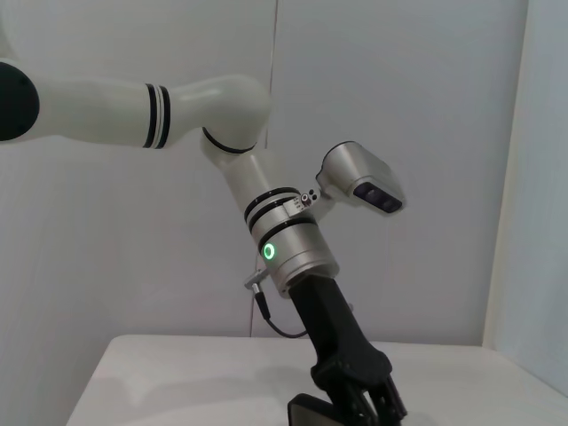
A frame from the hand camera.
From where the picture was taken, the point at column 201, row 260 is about 76.0 cm away.
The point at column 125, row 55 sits 69.9 cm from the camera.
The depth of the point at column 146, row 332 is 76.5 cm.
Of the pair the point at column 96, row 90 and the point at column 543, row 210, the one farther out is the point at column 543, row 210.
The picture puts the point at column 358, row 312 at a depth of 81.0 cm.
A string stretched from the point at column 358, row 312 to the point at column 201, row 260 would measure 24.8 cm.
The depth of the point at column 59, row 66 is 68.8 cm.
